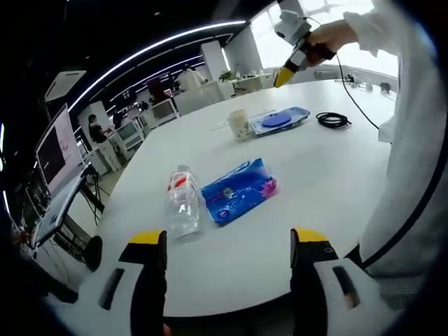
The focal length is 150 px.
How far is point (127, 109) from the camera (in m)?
2.775
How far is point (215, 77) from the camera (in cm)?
504.9
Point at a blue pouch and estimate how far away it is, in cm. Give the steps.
Pixel: (248, 185)
Endpoints: (208, 210), (268, 173)
Apparent size = sqrt((268 - 208)^2 + (210 - 173)^2) = 70 px
Physical size ≈ 12.9 cm
Distance from the camera = focal length * physical size / apparent size = 150 * 12.9 / 70 = 27.6 cm
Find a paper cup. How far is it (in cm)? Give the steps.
Pixel: (239, 122)
Endpoints: (231, 128), (248, 123)
Apparent size = sqrt((248 - 231)^2 + (128 - 123)^2) = 18 px
Physical size ≈ 5.1 cm
Distance from the camera = focal length * physical size / apparent size = 150 * 5.1 / 18 = 42.5 cm
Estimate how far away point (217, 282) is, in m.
0.155
